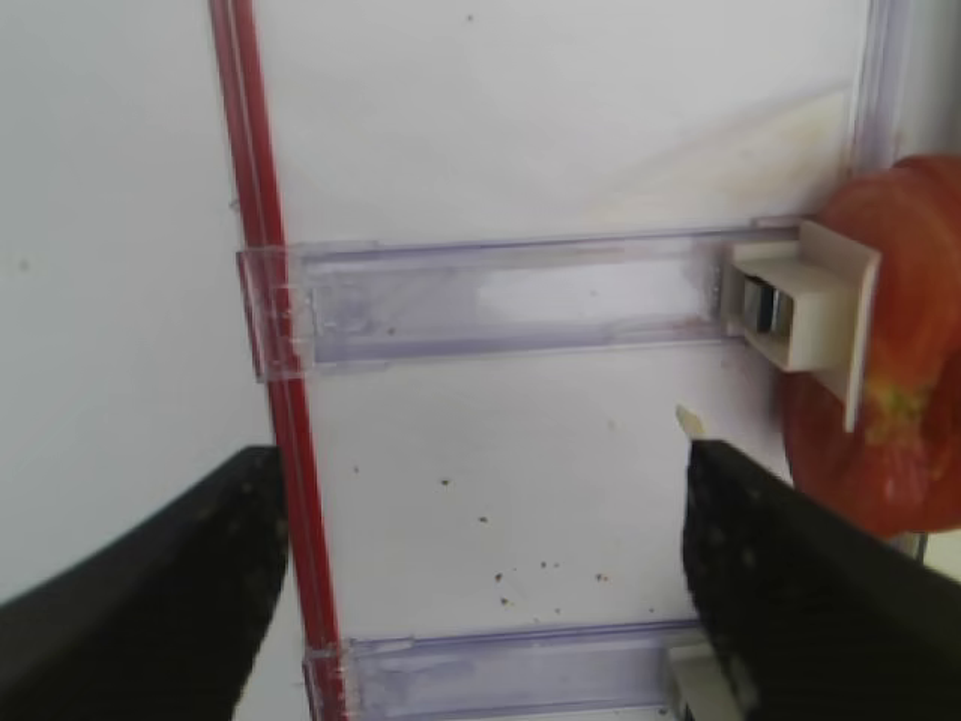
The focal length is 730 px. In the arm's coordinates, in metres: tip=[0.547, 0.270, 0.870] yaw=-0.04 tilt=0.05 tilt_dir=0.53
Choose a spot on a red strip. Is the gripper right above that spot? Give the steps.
Red strip: pixel (234, 33)
Going straight down, the gripper lands at: (467, 307)
Offset right in the image ≈ -0.058 m
Offset up in the image ≈ 0.074 m
Image right, in the arm's axes = (cos(yaw), sin(yaw)) = (cos(-0.04), sin(-0.04)) = (0.999, -0.040)
Image up, in the arm's axes = (-sin(yaw), cos(yaw)) = (0.040, 0.999)
Move = offset right × image right + offset up × image up = -0.058 × (0.999, -0.040) + 0.074 × (0.040, 0.999) = (-0.055, 0.076) m
New position = tip + move = (0.547, 0.270) + (-0.055, 0.076) = (0.492, 0.346) m
Length of the move = √((-0.055)² + 0.076²) = 0.094 m
Lined up (within 0.02 m)? 0.094 ≥ 0.02, so no
